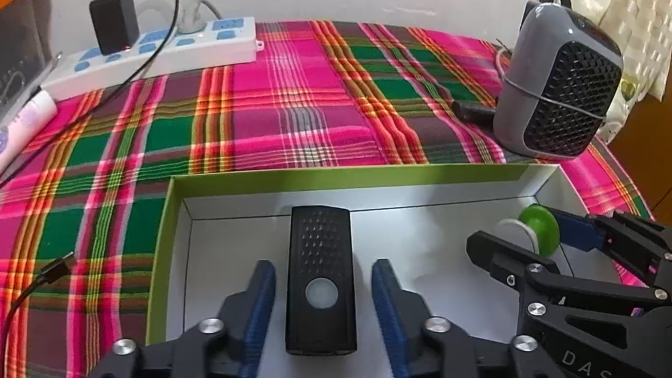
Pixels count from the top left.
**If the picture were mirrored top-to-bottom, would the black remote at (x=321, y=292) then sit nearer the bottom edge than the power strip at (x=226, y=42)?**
no

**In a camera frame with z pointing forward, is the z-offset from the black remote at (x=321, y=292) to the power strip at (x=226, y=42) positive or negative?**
positive

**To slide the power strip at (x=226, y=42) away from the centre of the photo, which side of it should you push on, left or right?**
right

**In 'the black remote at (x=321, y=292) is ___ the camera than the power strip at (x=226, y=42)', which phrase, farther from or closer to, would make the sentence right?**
closer to

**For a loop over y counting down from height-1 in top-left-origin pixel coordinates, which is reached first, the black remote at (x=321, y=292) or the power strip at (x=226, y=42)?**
the black remote

